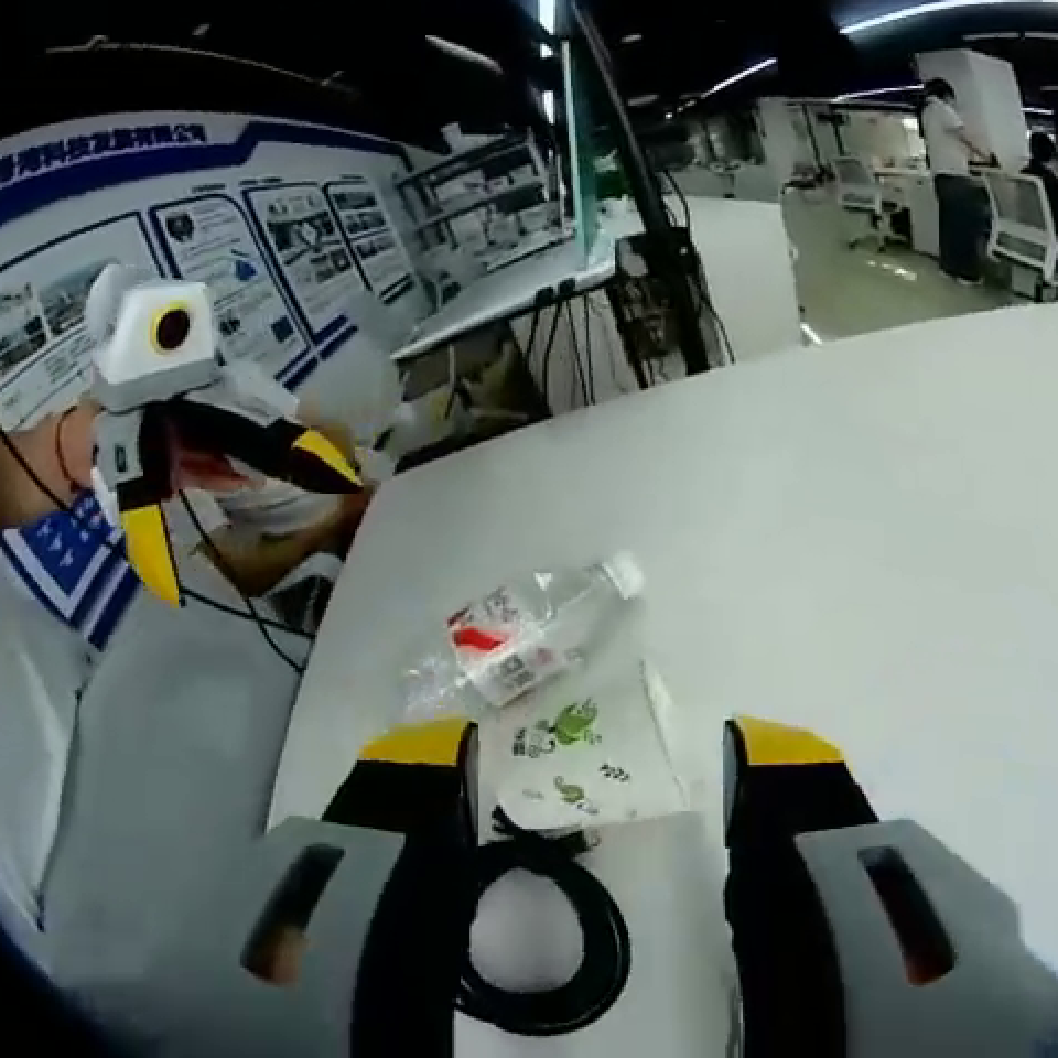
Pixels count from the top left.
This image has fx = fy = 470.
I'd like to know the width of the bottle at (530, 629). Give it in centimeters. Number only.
5.9
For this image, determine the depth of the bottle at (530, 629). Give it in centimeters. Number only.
24.0
